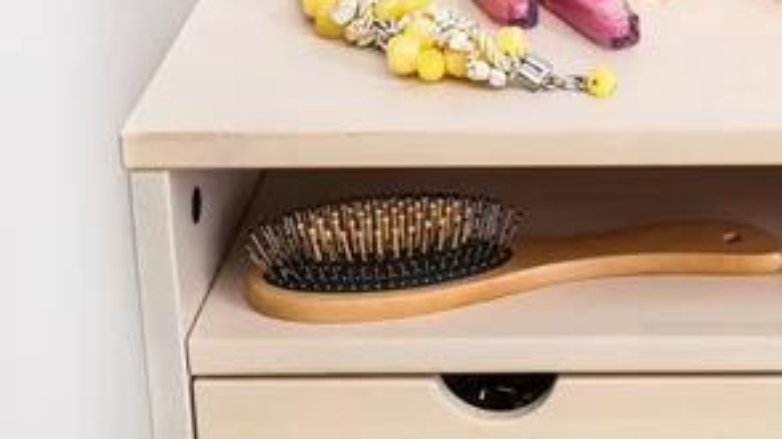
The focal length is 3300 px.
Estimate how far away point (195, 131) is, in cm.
137.6
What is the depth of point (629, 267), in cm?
146.4
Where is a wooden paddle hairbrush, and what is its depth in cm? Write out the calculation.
Location: (464, 259)
Edges: (251, 259), (778, 243)
Size in the image = √((778 - 251)² + (259 - 243)²) = 527 px
Real size ≈ 23.4 cm
Depth = focal length × real size / size in the image = 3300 × 23.4 / 527 = 146.5 cm
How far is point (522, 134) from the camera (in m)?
1.377
